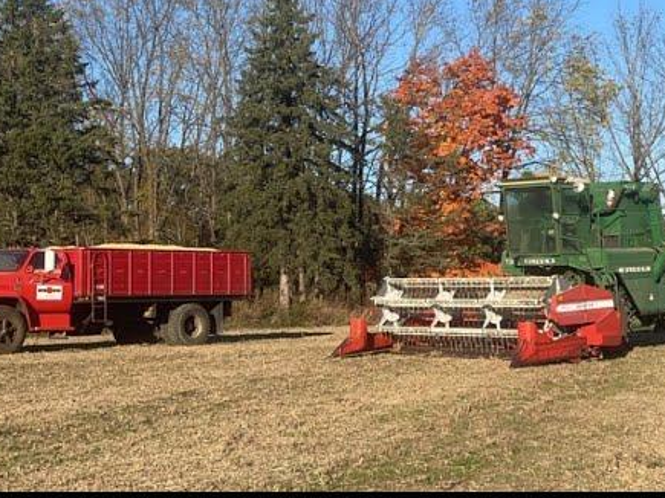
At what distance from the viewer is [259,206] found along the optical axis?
36.8 m

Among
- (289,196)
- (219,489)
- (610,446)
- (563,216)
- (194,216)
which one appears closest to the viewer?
(219,489)

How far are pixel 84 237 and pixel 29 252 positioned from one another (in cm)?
1363

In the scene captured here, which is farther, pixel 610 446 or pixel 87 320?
pixel 87 320

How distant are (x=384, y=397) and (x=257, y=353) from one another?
7294 millimetres

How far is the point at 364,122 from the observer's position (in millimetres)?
42301

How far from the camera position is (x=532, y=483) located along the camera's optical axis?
684 centimetres

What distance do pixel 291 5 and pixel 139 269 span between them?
65.7 ft

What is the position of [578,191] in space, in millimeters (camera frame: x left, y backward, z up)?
(-4387, -17592, 1021)

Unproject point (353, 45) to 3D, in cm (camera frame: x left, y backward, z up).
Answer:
(-96, -4419, 915)

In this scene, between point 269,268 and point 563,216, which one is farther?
point 269,268

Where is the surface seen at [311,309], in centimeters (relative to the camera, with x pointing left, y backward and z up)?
(71, -3309, -201)

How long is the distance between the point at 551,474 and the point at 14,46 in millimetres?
34951

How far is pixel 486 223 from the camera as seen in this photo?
37.4 metres

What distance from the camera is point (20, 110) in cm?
3560

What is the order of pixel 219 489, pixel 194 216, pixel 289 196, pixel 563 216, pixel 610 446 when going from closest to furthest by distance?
pixel 219 489 < pixel 610 446 < pixel 563 216 < pixel 289 196 < pixel 194 216

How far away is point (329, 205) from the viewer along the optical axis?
37346 millimetres

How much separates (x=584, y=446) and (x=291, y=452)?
2448 mm

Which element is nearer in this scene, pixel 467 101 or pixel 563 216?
pixel 563 216

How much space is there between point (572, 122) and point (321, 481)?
128ft

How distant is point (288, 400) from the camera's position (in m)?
11.4

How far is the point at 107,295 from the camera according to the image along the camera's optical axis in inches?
790

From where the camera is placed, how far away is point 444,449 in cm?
820
